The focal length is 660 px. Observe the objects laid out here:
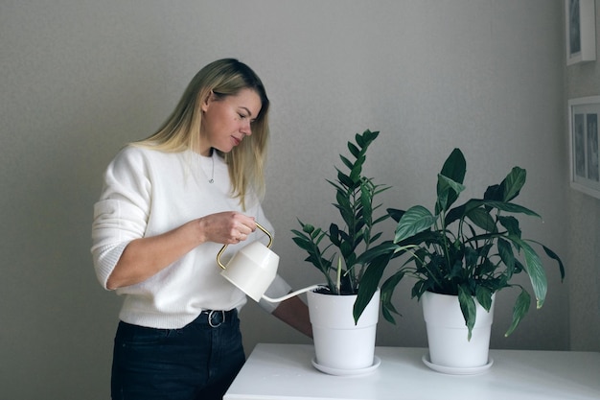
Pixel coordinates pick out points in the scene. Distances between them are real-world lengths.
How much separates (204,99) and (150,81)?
418mm

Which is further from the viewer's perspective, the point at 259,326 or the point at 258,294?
the point at 259,326

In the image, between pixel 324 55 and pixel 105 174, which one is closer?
pixel 105 174

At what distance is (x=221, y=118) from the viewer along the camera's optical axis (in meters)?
1.74

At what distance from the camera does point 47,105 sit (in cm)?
213

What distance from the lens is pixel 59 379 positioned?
7.17 ft

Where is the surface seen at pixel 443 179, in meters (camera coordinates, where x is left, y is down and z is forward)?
(-0.31, -0.04, 1.43)

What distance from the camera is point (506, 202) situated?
1.49 meters

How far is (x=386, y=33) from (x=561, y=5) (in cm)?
50

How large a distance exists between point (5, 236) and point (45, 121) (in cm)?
41

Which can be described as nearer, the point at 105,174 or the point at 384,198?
the point at 105,174

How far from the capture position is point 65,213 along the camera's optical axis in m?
2.15

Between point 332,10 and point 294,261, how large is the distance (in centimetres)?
78

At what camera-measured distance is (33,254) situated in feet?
7.12

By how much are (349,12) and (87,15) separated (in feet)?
2.73

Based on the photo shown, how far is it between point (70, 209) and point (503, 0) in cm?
150

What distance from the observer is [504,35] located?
1922 mm

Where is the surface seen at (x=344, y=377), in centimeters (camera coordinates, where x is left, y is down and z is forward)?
(-11, 43, 158)

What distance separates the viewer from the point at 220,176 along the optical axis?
1850mm

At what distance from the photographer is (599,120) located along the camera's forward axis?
5.14ft

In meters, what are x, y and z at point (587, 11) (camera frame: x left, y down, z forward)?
(-0.71, -0.47, 1.63)
